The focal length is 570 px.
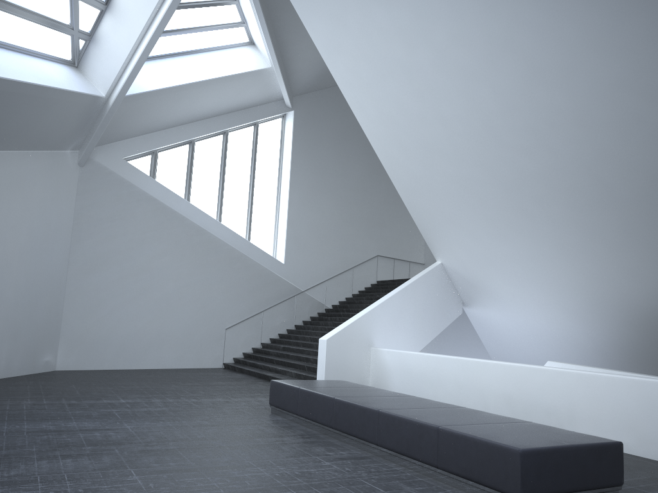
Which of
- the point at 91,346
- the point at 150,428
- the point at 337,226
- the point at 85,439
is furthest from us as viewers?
the point at 337,226

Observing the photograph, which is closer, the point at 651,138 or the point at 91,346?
the point at 651,138

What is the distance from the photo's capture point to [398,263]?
25.5 meters

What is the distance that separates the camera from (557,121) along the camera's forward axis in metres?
9.36

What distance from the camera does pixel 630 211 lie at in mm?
9698

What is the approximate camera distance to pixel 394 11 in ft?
33.9

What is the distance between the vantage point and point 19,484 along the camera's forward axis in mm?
5205

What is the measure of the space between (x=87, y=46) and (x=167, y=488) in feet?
39.3

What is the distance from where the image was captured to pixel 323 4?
11817 millimetres

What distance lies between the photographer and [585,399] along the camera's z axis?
349 inches

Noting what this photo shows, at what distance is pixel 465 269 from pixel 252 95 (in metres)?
9.25

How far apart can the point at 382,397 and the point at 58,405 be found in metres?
5.49

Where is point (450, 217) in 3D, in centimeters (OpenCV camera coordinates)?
(318, -75, 1490)

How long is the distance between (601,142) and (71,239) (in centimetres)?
1317

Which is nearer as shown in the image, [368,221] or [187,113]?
[187,113]

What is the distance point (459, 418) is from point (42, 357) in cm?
1166

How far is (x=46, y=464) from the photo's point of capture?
233 inches

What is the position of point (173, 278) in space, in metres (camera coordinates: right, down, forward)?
(-4.82, 0.98, 17.64)

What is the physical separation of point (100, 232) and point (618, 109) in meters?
13.3

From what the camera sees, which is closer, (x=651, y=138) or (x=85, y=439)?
(x=85, y=439)

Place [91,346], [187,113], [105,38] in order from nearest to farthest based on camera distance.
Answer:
1. [105,38]
2. [91,346]
3. [187,113]

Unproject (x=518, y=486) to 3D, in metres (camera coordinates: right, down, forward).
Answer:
(1.71, 2.17, 5.14)

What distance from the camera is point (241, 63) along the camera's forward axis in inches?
706
